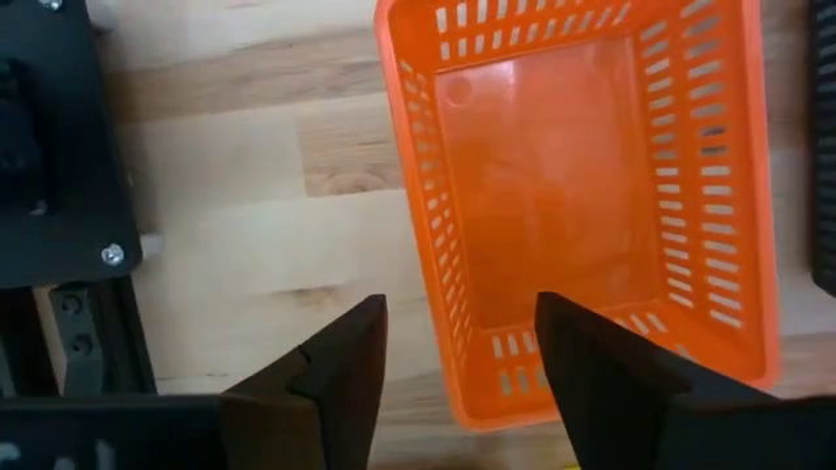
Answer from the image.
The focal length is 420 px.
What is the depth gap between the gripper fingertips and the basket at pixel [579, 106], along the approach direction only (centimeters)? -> About 10.4 centimeters.
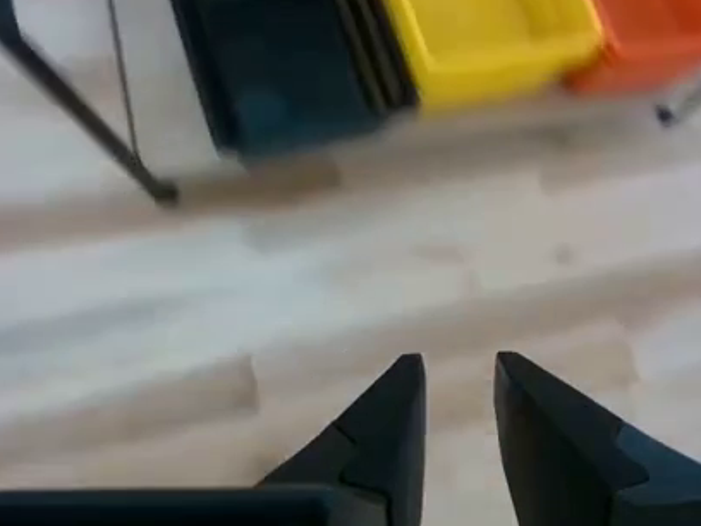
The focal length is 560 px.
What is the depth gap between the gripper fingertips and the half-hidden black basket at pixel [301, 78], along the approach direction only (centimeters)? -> About 29.1 centimeters.
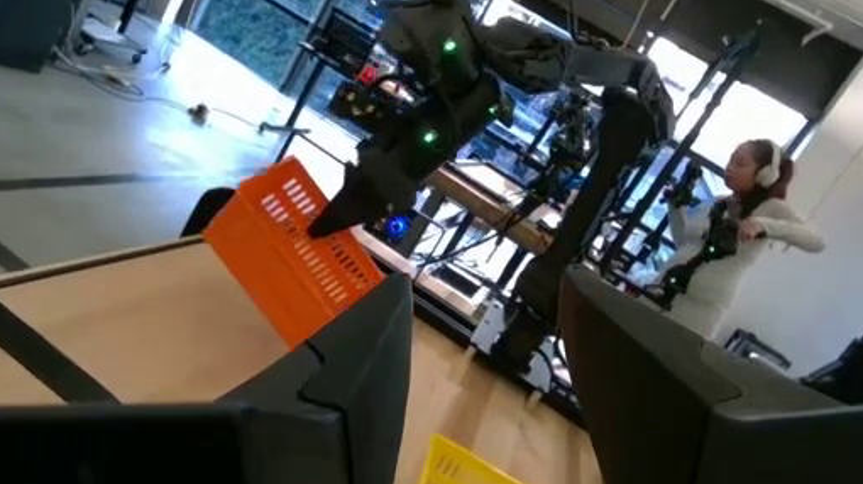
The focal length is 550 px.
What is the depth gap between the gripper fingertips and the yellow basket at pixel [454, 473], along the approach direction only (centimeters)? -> About 25.9 centimeters.
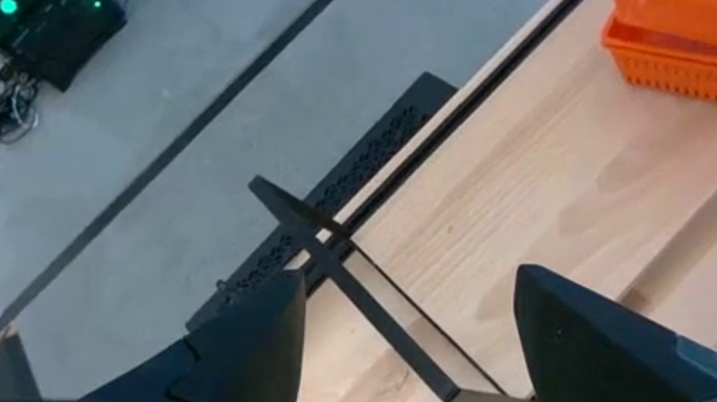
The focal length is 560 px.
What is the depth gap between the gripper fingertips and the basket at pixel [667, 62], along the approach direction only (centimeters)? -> About 32.5 centimeters.
